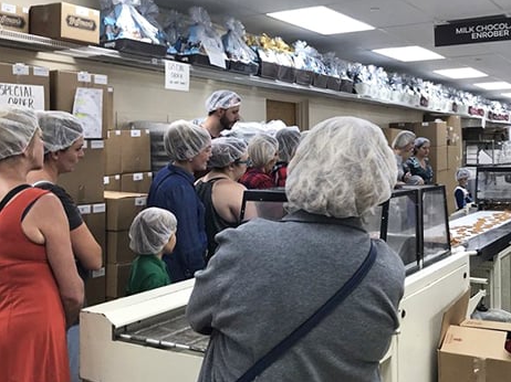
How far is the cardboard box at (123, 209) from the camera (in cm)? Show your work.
Endpoints: (104, 203), (146, 203)
Actual span ≈ 23.7 cm
Apparent span = 146 - 104 = 42 px
Focal length ≈ 590 px
Depth = focal length * actual span / apparent span = 590 * 23.7 / 42 = 332.9 cm
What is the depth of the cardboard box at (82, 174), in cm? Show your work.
Endpoints: (85, 140), (84, 204)
Actual span ≈ 34.4 cm
Apparent span = sqrt((85 - 84)^2 + (204 - 140)^2) = 64 px
Depth = focal length * actual span / apparent span = 590 * 34.4 / 64 = 317.1 cm
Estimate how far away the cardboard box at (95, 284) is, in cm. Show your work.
Endpoints: (95, 271), (95, 305)
Actual span ≈ 19.0 cm
Apparent span = 305 - 271 = 34 px
Depth = focal length * actual span / apparent span = 590 * 19.0 / 34 = 329.7 cm
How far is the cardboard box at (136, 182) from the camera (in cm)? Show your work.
Endpoints: (119, 182), (151, 182)
Actual span ≈ 21.1 cm
Apparent span = 151 - 119 = 32 px
Depth = focal length * actual span / apparent span = 590 * 21.1 / 32 = 389.0 cm
